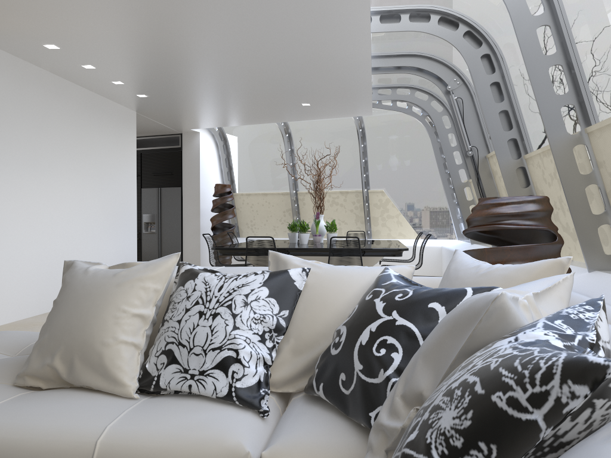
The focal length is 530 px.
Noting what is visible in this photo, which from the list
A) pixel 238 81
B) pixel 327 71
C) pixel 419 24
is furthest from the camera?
pixel 238 81

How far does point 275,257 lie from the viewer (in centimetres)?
218

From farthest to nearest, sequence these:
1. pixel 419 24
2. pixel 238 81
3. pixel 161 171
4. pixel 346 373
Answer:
1. pixel 161 171
2. pixel 238 81
3. pixel 419 24
4. pixel 346 373

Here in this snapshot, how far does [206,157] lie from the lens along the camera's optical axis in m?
10.9

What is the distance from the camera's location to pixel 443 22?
5428 mm

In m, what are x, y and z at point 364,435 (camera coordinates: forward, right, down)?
(1.49, 0.17, 0.58)

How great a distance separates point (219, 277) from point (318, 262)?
424mm

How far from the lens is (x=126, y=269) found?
6.67 ft

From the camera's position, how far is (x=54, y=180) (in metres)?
6.50

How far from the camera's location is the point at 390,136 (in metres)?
10.2

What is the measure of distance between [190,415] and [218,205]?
8.69 m

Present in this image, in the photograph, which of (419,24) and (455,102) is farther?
(455,102)

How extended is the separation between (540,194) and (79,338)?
4496mm

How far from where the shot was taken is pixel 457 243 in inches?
367

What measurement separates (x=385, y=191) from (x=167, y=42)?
615cm

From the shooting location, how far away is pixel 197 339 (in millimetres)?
1808

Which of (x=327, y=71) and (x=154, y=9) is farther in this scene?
(x=327, y=71)

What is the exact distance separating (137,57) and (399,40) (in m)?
3.04

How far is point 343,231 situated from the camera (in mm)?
11096

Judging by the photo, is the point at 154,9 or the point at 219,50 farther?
the point at 219,50

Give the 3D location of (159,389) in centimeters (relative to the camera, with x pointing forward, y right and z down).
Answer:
(182, -50, 55)

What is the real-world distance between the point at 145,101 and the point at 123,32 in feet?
9.67

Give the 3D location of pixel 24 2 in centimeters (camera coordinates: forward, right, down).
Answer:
(438, -232, -187)
